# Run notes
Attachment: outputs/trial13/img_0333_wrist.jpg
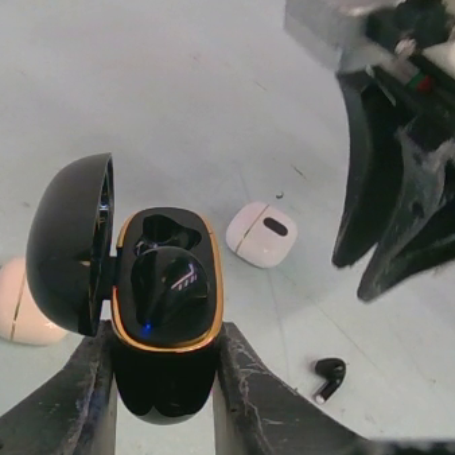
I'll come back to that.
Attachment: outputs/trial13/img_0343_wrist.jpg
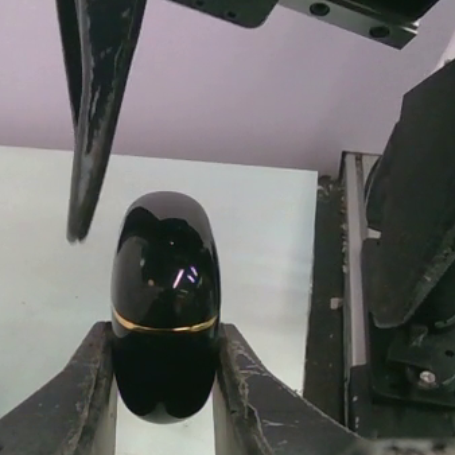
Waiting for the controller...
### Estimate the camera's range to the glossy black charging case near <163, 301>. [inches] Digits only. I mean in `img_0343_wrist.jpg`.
4

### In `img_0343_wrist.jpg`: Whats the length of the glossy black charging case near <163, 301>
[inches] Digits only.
2

